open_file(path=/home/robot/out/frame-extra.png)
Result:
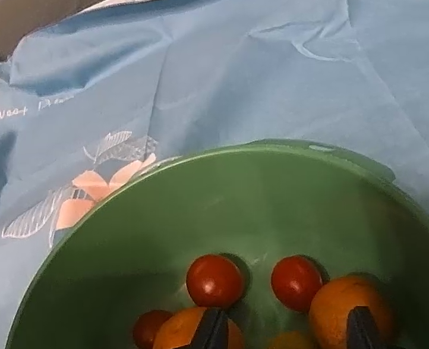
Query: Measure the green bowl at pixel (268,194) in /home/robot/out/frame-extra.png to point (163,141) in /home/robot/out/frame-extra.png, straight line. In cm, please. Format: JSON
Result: {"value_cm": 16.7}
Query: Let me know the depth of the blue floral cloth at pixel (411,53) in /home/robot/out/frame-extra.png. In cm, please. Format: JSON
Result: {"value_cm": 29.3}
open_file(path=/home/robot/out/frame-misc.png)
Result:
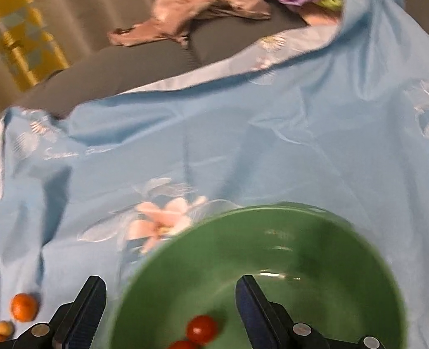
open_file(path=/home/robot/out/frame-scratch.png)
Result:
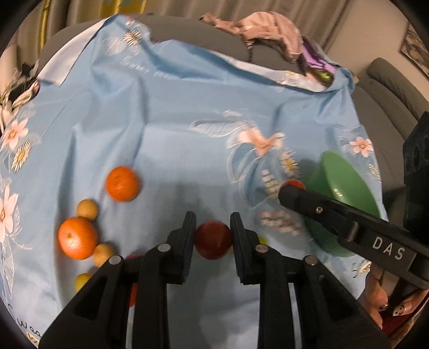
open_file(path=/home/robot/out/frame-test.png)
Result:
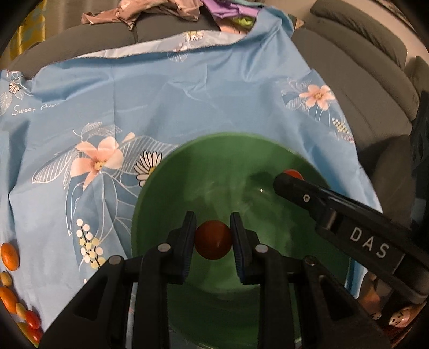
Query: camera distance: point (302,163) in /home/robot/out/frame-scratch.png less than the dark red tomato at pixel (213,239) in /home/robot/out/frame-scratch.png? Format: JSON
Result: {"value": false}
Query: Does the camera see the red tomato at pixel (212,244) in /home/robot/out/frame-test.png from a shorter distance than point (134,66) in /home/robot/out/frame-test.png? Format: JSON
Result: {"value": true}
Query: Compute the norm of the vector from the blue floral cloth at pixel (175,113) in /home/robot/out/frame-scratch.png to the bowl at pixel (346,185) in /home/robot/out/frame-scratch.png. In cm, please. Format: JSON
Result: {"value_cm": 38.3}
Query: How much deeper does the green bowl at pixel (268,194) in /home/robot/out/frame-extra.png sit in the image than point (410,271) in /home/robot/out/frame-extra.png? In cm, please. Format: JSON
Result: {"value_cm": 5.5}
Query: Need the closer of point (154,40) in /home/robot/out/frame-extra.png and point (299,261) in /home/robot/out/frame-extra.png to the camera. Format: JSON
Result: {"value": "point (299,261) in /home/robot/out/frame-extra.png"}
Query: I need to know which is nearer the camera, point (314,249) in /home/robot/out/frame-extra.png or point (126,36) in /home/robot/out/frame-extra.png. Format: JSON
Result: {"value": "point (314,249) in /home/robot/out/frame-extra.png"}
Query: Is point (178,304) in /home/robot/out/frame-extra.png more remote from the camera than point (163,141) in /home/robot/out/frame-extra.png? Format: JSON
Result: {"value": false}
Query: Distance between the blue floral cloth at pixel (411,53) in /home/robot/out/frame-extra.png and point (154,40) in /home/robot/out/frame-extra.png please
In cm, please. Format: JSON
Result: {"value_cm": 35.0}
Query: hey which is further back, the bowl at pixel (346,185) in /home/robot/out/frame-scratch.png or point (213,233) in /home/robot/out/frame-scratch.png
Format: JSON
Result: {"value": "bowl at pixel (346,185) in /home/robot/out/frame-scratch.png"}
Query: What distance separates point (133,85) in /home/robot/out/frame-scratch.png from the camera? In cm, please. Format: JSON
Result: {"value_cm": 25.3}
